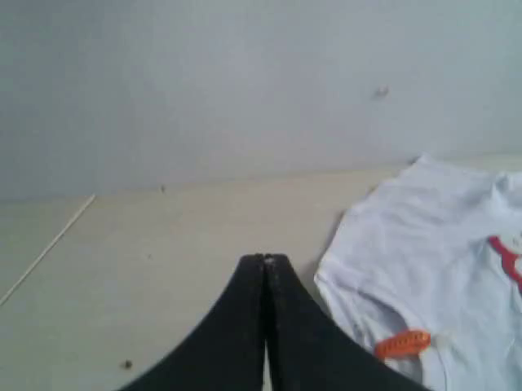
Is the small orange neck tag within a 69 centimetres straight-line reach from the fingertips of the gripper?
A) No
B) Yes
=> B
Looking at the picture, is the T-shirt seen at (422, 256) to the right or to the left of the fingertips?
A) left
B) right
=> B
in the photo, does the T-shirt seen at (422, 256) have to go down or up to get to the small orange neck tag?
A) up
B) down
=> B
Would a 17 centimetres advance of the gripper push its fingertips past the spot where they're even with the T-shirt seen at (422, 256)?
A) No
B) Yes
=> A
